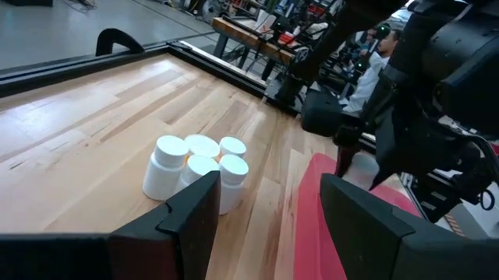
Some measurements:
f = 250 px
Query: gripper pushed 90 millimeters where it points... still short of the largest bottle cap @ (170,150)?
Result: yes
Query: What's the left-right separation from the fingertips to the largest bottle cap @ (170,150)? Reply in plain English.
Result: Roughly 97 millimeters left for the largest bottle cap @ (170,150).
